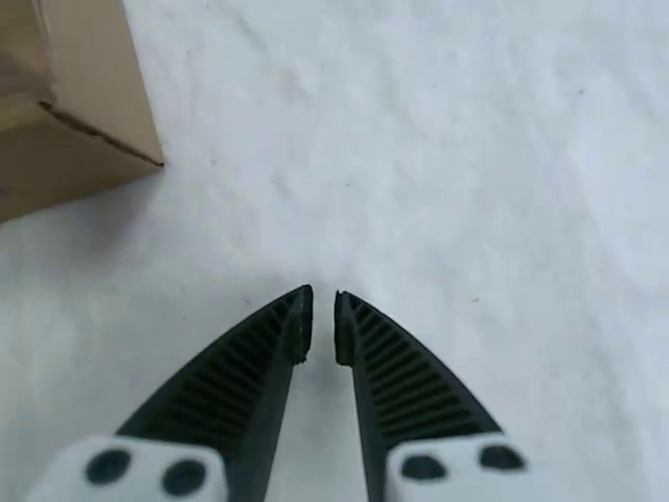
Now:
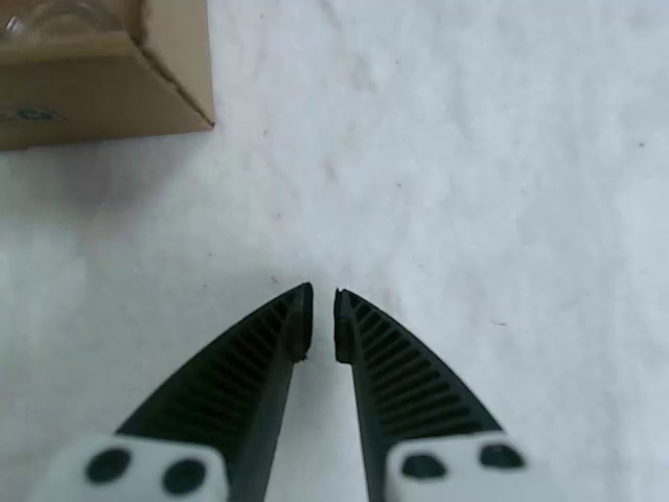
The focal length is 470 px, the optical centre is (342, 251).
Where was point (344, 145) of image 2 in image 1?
[289, 158]
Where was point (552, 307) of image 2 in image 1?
[522, 274]
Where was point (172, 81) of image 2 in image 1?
[98, 134]
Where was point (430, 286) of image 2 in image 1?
[397, 276]
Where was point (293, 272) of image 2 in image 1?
[263, 287]
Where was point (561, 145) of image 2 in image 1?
[501, 113]
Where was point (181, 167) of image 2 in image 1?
[141, 211]
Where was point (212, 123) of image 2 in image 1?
[161, 164]
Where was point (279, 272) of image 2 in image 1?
[250, 290]
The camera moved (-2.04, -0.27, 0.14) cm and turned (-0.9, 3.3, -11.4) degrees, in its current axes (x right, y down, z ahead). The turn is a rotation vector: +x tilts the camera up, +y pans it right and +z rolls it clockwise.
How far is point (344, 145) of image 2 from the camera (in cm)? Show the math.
In image 1: (289, 158)
Lens distortion: small
Corrected for the turn = (289, 158) rotated by (0.9, -3.3, 11.4) degrees = (282, 138)
Disparity in x = 282 - 344 = -62 px
Pixels from centre = 282 - 342 = -60 px
Depth = (focal length * move right - pixels from centre * move ahead) / disparity = (470 * (-2.04) - (-60) * 0.14) / (-62) = (-958.8 - (-8.4)) / (-62) = -950.4 / (-62) = 15.3 cm
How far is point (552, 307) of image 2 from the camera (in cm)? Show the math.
In image 1: (522, 274)
Lens distortion: small
Corrected for the turn = (522, 274) rotated by (0.9, -3.3, 11.4) degrees = (484, 298)
Disparity in x = 484 - 552 = -68 px
Pixels from centre = 484 - 342 = 142 px
Depth = (focal length * move right - pixels from centre * move ahead) / disparity = (470 * (-2.04) - 142 * 0.14) / (-68) = (-958.8 - 19.88) / (-68) = -978.68 / (-68) = 14.4 cm
